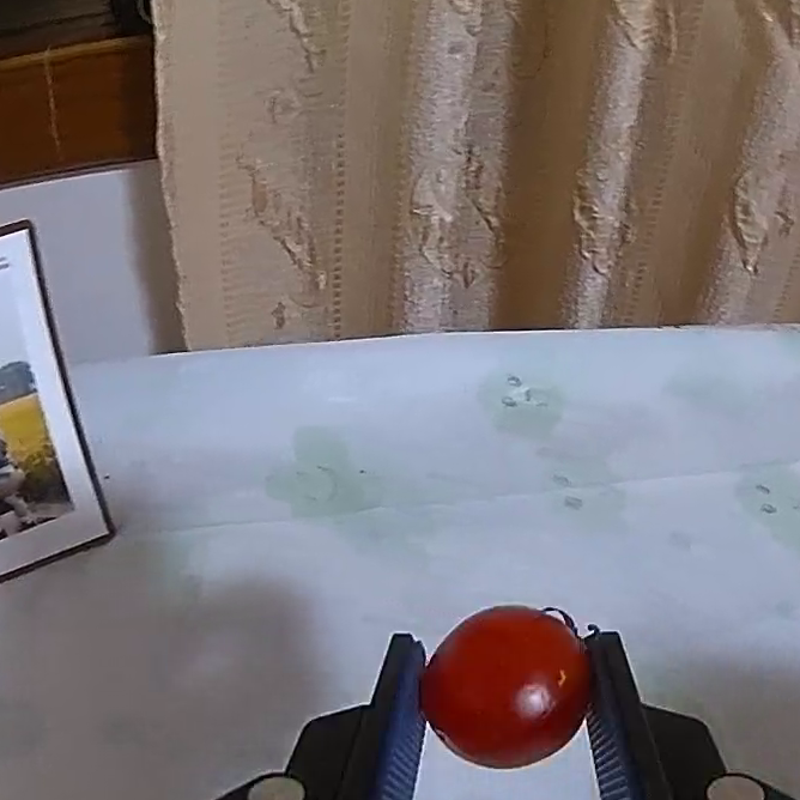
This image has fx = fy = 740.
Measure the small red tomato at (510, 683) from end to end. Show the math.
Physical size: about 2.7 cm
Endpoints: (462, 756), (555, 617)
Apparent size = sqrt((555 - 462)^2 + (756 - 617)^2) = 167 px
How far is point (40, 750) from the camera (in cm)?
21.7
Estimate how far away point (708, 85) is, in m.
0.580
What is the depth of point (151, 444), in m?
0.343
